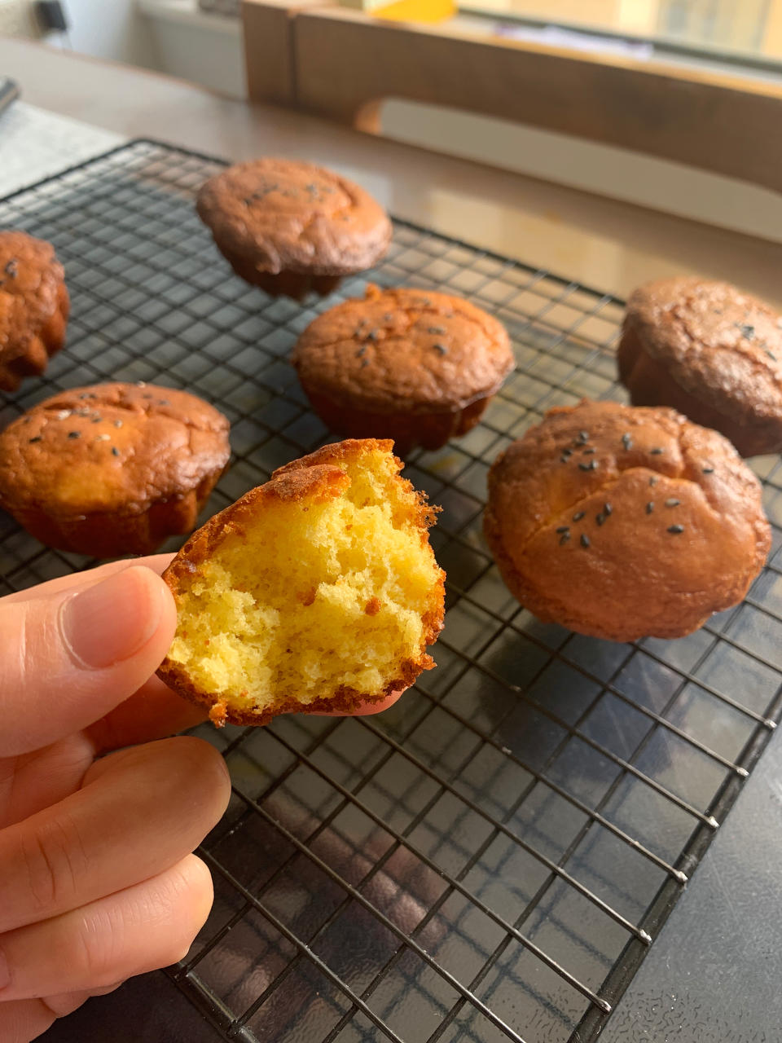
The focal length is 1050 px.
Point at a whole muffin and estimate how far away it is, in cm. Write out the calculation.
Position in the image: (626, 521)
Edge pixels: (488, 499), (770, 543)
Size in pixels = √((770 - 488)² + (543 - 499)²) = 285 px
True size ≈ 6.1 cm
Depth = focal length · true size / size in pixels = 1050 · 6.1 / 285 = 22.5 cm
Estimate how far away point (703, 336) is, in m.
0.270
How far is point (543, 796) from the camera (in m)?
0.211
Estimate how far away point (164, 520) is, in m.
0.249
